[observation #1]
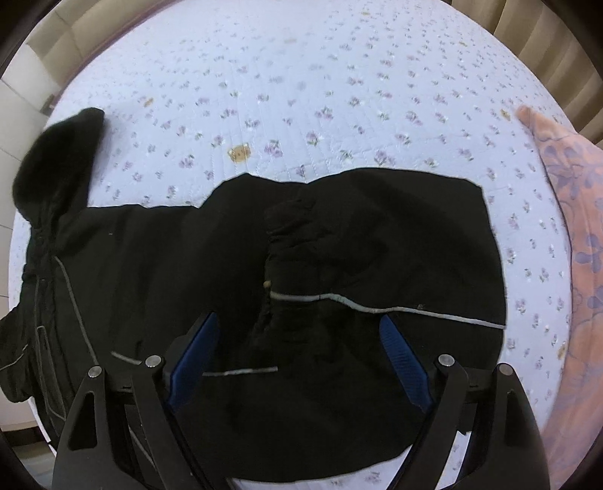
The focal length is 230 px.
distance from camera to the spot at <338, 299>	0.13 m
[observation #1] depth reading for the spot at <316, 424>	0.11 m
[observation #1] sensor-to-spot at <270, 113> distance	0.20 m
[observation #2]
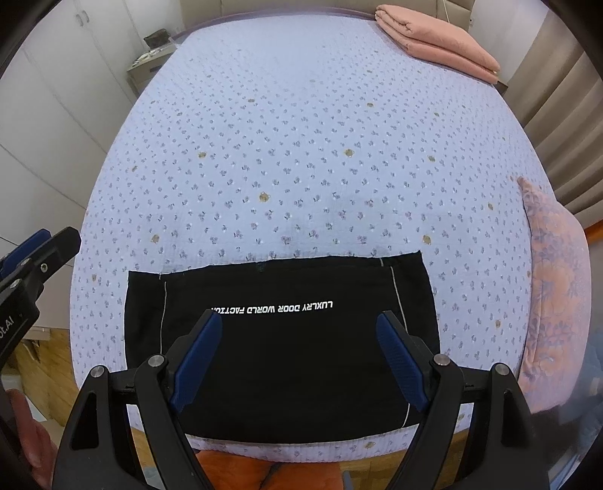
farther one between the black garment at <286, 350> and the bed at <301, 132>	the bed
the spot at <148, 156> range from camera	0.50 m
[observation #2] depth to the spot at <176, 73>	0.62 m
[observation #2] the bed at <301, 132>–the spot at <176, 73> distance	0.67 m
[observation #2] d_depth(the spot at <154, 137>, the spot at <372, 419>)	0.24 m
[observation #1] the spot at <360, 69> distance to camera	0.21 m
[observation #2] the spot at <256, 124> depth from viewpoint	0.51 m
